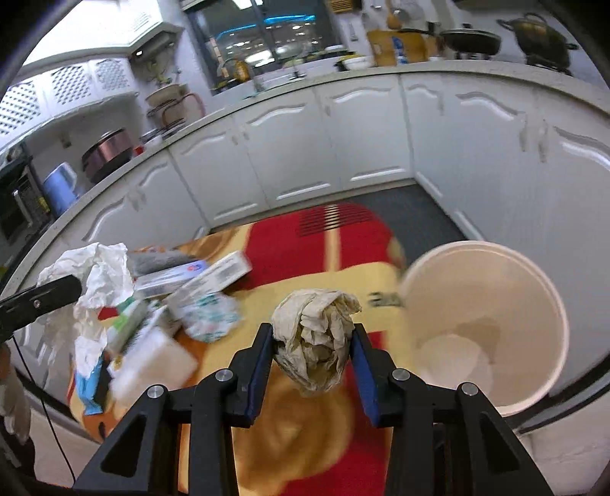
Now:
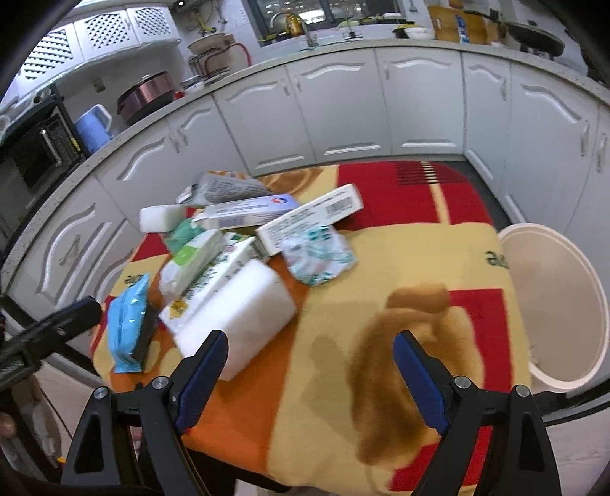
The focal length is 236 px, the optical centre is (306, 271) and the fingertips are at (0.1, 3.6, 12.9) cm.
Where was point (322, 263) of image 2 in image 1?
[213, 324]
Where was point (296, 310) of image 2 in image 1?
[197, 363]
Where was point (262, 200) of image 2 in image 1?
[181, 268]
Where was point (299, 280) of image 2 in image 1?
[196, 339]
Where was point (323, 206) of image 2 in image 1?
[213, 275]
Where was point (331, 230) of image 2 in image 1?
[219, 295]
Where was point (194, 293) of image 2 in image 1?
[127, 352]
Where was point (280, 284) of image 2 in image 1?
[175, 345]
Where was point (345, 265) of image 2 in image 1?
[232, 324]
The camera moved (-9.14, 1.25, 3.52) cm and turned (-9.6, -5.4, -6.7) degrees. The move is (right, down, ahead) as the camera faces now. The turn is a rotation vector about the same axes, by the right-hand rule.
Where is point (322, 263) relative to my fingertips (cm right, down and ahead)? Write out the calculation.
Same point in image 1: (213, 324)
Lens distortion: too large to triangulate
Depth ≈ 20.4 cm
Right of the camera = (x - centre x) × depth / focal length = (322 - 306) × 20.4 / 236 = 1.4 cm
Down from the camera = (y - centre y) × depth / focal length = (263 - 271) × 20.4 / 236 = -0.7 cm
From the fingertips = (right, down, depth) - fingertips = (1.4, -0.7, 20.4) - (0.1, 3.6, 12.9) = (1.3, -4.3, 7.5) cm
Between the fingers? no
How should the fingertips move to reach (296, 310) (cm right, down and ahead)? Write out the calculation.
Same point in image 1: (197, 363)
Lens distortion: too large to triangulate
Depth ≈ 20.1 cm
Right of the camera = (x - centre x) × depth / focal length = (296 - 306) × 20.1 / 236 = -0.9 cm
Down from the camera = (y - centre y) × depth / focal length = (310 - 271) × 20.1 / 236 = 3.3 cm
From the fingertips = (right, down, depth) - fingertips = (-0.9, 3.3, 20.1) - (0.1, 3.6, 12.9) = (-1.0, -0.3, 7.2) cm
Between the fingers? no
